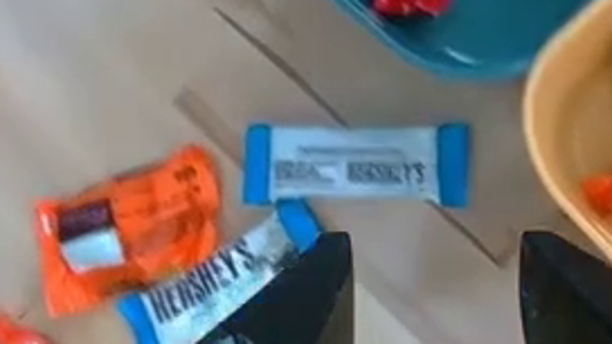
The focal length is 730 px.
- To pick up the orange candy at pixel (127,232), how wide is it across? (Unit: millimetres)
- 47 millimetres
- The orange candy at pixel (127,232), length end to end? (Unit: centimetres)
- Estimated 8.4 centimetres.
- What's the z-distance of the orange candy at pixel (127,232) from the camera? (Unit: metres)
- Close to 0.310 metres.
